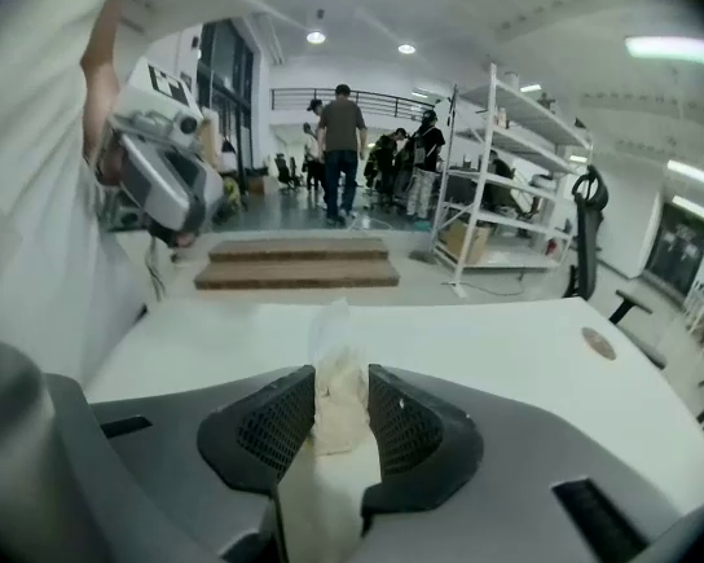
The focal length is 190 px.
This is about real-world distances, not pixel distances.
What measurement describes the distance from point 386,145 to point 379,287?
261.4cm

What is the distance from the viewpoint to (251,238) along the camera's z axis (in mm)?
2033

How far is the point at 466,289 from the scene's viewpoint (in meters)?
1.68

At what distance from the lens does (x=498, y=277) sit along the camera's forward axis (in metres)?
1.91

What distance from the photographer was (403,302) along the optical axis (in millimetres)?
1508

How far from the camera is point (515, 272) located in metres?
2.05

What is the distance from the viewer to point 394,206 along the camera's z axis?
10.320 feet

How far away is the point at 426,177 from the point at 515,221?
121.3cm

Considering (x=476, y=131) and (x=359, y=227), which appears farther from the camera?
(x=359, y=227)

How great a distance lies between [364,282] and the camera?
64.34 inches

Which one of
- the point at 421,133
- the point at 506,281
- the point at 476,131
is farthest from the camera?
the point at 421,133

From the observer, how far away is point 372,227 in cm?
233.7

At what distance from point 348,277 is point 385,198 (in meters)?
2.23

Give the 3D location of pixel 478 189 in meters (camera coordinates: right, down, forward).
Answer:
(1.105, -0.784, 1.449)

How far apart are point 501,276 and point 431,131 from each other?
6.428ft

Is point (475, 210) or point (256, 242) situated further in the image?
point (256, 242)

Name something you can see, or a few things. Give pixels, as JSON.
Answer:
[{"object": "tissue", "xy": [337, 395]}]

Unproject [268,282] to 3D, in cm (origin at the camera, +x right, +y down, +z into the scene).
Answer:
(-68.6, 1.4, 152.6)
